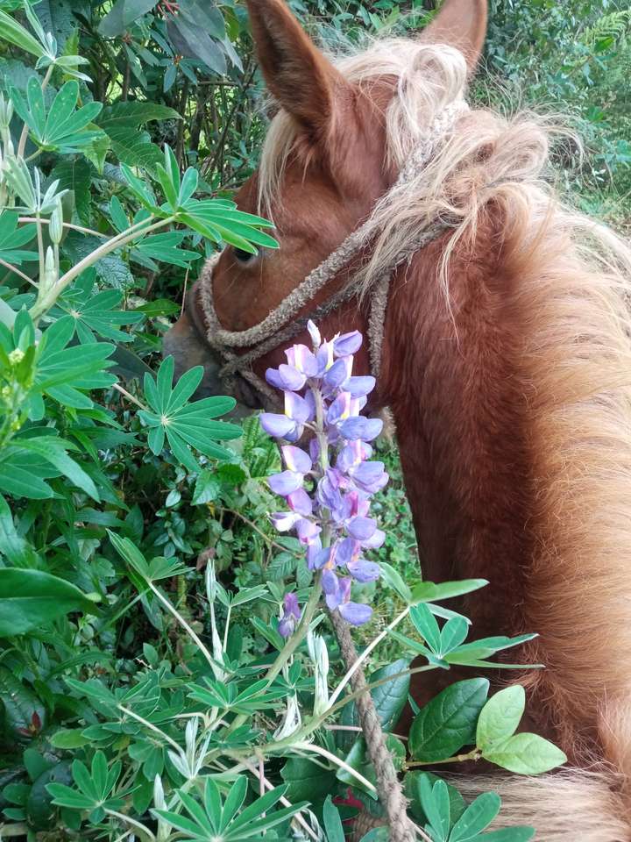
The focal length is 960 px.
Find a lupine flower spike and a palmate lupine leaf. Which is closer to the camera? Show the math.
Lupine flower spike: pixel (326, 469), depth ≈ 54.5 cm
Palmate lupine leaf: pixel (186, 417), depth ≈ 67.8 cm
Comparison: 54.5 < 67.8
Closer to the camera: lupine flower spike
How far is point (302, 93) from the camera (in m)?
0.875
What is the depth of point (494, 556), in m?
0.790
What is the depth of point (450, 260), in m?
0.841
